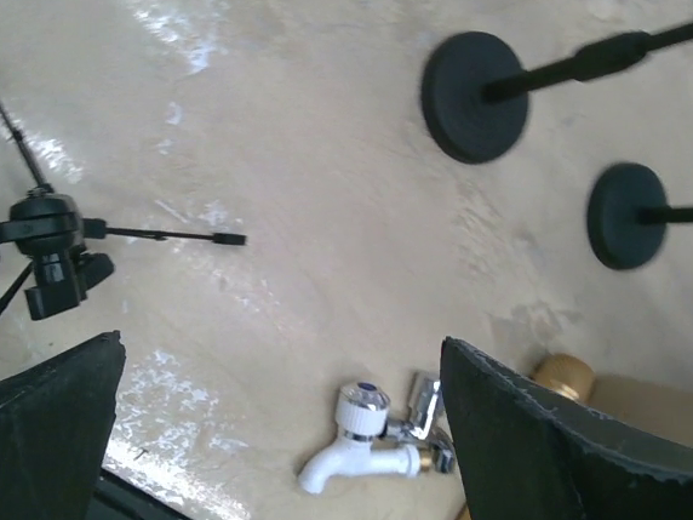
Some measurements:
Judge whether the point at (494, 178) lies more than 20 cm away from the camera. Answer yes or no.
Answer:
yes
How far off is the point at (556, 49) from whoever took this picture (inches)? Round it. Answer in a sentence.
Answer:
The camera sees the point at (556, 49) at a depth of 20 in.
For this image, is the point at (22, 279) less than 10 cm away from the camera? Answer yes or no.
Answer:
no
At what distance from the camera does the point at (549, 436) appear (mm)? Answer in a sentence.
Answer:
The point at (549, 436) lies at roughly 83 mm from the camera.
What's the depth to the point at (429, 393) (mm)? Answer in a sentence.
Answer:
The distance from the camera to the point at (429, 393) is 424 mm.
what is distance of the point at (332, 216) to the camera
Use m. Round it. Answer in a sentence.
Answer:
The distance from the camera to the point at (332, 216) is 0.40 m.
